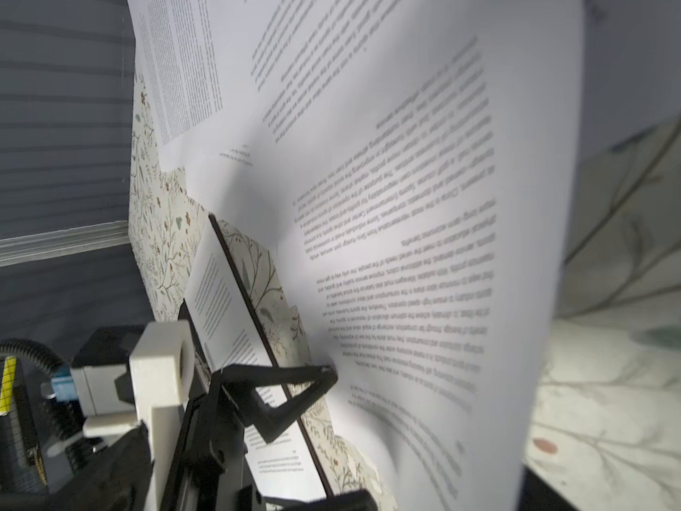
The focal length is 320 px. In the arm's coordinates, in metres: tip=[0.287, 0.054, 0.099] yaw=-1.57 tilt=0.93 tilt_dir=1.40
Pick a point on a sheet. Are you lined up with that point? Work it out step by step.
Sheet: at (282, 464)
Where the gripper would land, going straight down: (461, 340)
Offset right in the image ≈ -0.170 m
Offset up in the image ≈ -0.233 m
Image right, in the arm's axes = (cos(yaw), sin(yaw)) = (cos(-1.57), sin(-1.57)) = (0.001, -1.000)
Image up, in the arm's axes = (-sin(yaw), cos(yaw)) = (1.000, 0.001)
Move = offset right × image right + offset up × image up = -0.170 × (0.001, -1.000) + (-0.233) × (1.000, 0.001) = (-0.233, 0.170) m
Target = tip + move = (0.287, 0.054) + (-0.233, 0.170) = (0.054, 0.224) m
Distance to move = √((-0.233)² + 0.170²) = 0.288 m
Lined up (within 0.02 m)? 0.288 ≥ 0.02, so no
